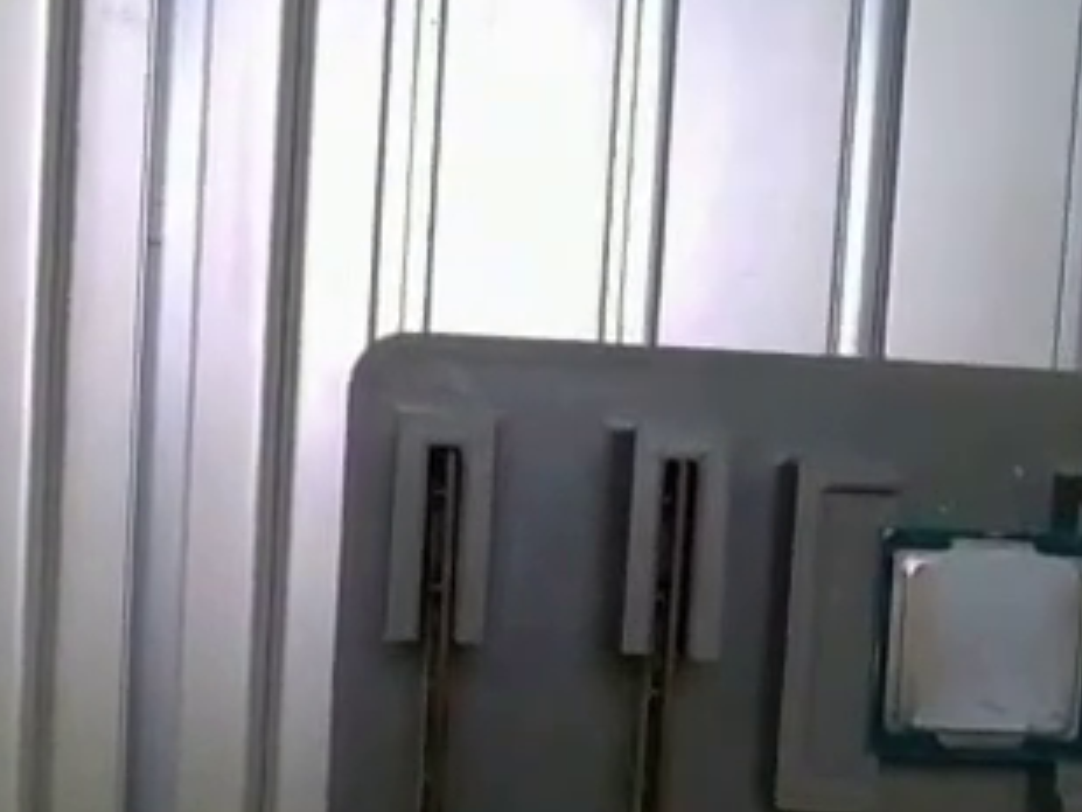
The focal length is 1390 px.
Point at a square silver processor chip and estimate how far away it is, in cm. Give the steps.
Pixel: (982, 663)
Edges: (982, 751), (992, 538)
Size in pixels = √((992 − 982)² + (751 − 538)²) = 213 px
Real size ≈ 3.5 cm
Distance from the camera = focal length × real size / size in pixels = 1390 × 3.5 / 213 = 22.8 cm
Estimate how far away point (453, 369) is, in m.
0.23
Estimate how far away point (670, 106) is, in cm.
23.4
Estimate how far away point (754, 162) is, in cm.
23.5
